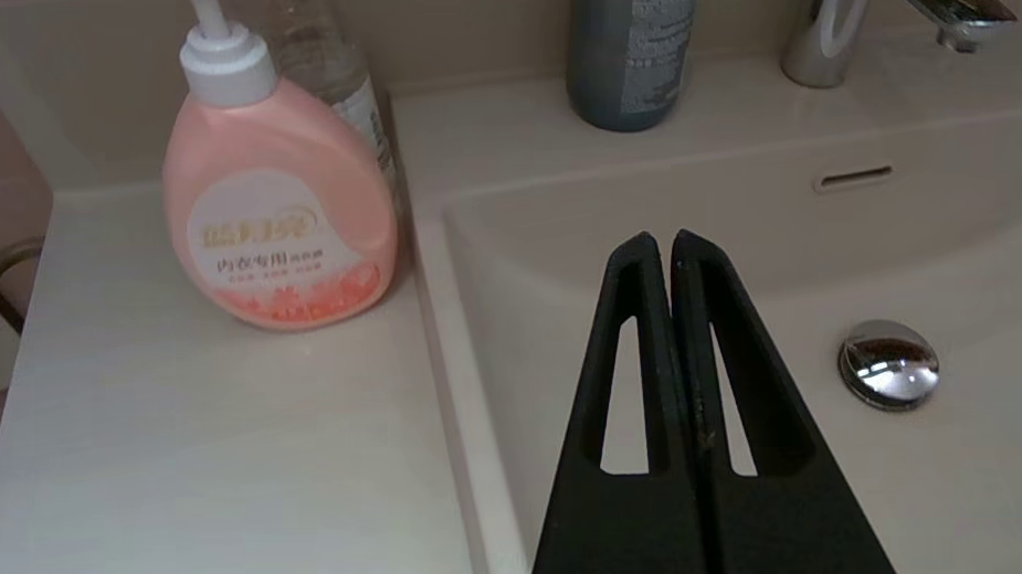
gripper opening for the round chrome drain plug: 6.4 centimeters
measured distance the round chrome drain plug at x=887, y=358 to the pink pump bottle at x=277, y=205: 39.6 centimeters
